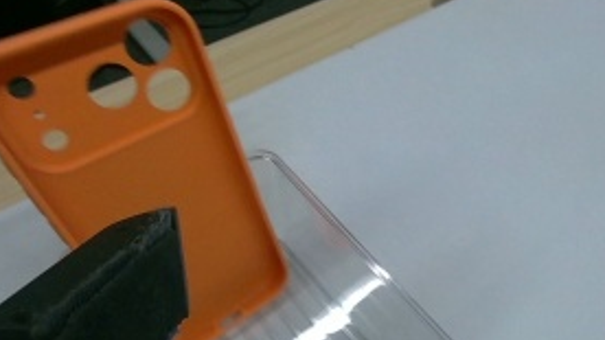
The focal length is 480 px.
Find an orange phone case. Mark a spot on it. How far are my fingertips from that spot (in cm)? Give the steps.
Where the fingertips would meet: at (415, 227), depth ≈ 11.4 cm
Orange phone case: at (130, 156), depth ≈ 18.5 cm
Forward = object depth - fingertip depth = 18.5 - 11.4 = 7.1 cm
Right of the fingertips ≈ -10.5 cm
Down from the fingertips ≈ -2.3 cm
Straight-line distance = √(forward² + right² + down²) = √(7.1² + (-10.5)² + (-2.3)²) = 12.9 cm
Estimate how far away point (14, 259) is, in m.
0.265
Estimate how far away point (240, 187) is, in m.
0.220
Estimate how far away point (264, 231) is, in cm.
23.8
